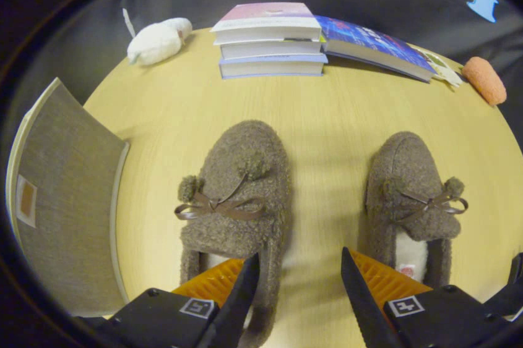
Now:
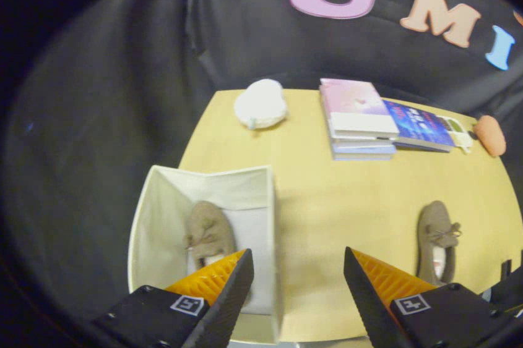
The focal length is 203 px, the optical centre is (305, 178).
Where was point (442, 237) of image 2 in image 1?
[419, 213]
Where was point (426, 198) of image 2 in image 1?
[385, 134]
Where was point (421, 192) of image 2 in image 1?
[377, 128]
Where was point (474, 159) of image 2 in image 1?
[466, 101]
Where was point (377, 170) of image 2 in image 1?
[294, 90]
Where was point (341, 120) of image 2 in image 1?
[230, 24]
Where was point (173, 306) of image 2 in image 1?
on the gripper
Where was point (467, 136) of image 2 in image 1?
[453, 74]
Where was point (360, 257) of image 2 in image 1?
on the gripper
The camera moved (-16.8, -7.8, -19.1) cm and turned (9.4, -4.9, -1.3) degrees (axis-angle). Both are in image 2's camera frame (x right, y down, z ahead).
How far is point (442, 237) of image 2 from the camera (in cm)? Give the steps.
Match in image 1: (419, 213)
Lens distortion: too large to triangulate
Depth ≈ 31.3 cm
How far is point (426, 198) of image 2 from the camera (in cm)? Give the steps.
Match in image 1: (385, 134)
Lens distortion: too large to triangulate
Depth ≈ 44.1 cm
